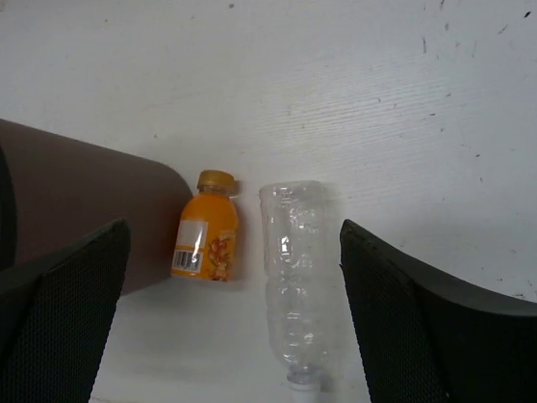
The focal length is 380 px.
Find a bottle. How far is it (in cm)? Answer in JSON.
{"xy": [204, 255], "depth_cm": 37.3}
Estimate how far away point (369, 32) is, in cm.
38.5
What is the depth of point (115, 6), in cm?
53.8
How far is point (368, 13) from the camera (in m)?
0.39
